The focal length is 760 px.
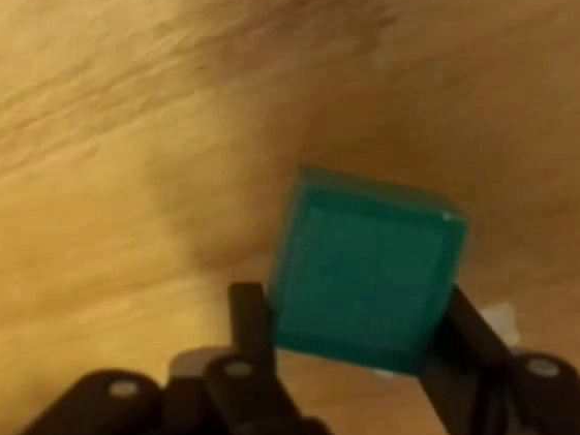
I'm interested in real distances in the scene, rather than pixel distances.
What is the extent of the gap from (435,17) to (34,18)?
10.1cm

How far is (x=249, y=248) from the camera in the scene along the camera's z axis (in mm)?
211

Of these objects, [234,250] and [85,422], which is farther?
[234,250]

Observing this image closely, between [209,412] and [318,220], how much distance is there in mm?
48

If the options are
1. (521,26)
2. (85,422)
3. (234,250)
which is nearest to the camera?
(85,422)

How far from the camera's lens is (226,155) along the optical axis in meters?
0.20

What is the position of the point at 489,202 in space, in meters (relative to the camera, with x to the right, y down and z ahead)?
(0.050, -0.004, 0.200)

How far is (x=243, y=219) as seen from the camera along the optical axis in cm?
20.8

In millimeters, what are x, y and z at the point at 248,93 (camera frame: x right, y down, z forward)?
(-11, -32, 198)

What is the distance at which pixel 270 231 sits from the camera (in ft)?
0.68

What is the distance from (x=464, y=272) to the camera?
8.11 inches

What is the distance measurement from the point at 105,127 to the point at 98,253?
1.46 inches

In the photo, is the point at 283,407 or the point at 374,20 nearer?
the point at 283,407

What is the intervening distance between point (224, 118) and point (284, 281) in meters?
0.06

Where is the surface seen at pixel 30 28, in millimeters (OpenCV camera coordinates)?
(-68, -50, 198)

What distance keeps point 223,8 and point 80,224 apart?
2.85 inches

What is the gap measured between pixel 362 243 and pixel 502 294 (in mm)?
72

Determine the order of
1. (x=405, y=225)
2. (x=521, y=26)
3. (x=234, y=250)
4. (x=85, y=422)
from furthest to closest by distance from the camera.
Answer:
(x=234, y=250) → (x=521, y=26) → (x=405, y=225) → (x=85, y=422)

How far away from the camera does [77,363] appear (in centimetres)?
22.8

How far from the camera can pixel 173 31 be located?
19.5 centimetres

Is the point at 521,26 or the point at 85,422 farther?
the point at 521,26

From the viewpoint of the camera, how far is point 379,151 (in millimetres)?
199

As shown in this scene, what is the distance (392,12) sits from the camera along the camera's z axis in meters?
0.19
